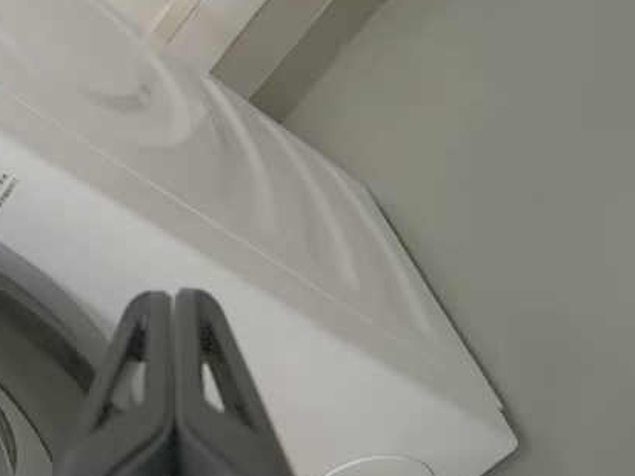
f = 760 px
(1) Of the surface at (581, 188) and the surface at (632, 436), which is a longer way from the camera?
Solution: The surface at (581, 188).
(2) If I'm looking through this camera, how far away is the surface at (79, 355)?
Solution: ~44.6 centimeters.
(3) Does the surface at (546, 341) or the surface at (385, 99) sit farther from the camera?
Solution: The surface at (385, 99).
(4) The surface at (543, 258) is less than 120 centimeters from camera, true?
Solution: Yes.
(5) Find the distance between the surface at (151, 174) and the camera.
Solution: ~51.6 centimeters.
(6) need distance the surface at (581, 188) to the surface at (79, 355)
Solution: ~53.8 centimeters.
